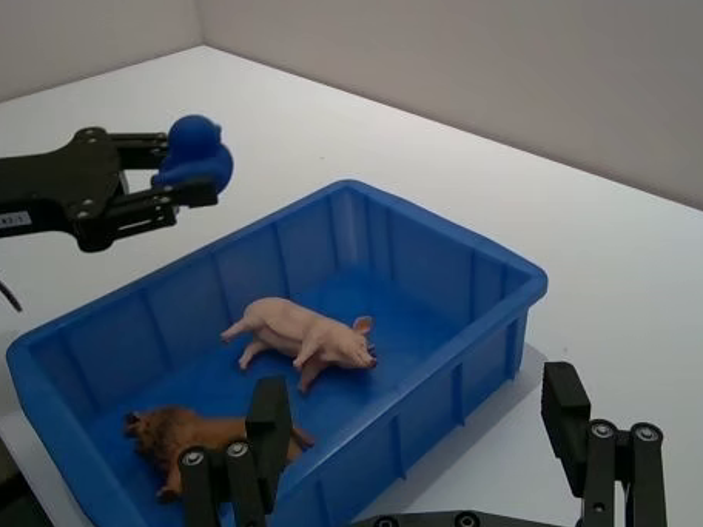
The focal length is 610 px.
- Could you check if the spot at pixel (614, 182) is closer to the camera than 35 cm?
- Nope
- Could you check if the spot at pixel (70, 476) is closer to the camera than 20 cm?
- Nope
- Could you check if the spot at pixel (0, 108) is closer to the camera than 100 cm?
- Yep
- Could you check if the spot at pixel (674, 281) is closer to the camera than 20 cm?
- Nope
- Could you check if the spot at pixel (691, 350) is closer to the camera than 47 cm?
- Yep
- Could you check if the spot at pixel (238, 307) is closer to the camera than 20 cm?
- Nope
